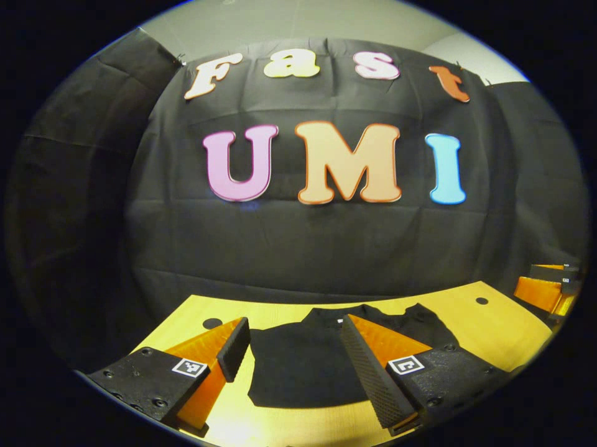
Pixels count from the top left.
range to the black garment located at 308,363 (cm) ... 26.7
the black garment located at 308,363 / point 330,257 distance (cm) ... 40.2
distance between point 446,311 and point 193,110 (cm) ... 122.8
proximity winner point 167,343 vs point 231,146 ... point 167,343
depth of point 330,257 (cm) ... 62.7
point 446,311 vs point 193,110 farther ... point 193,110
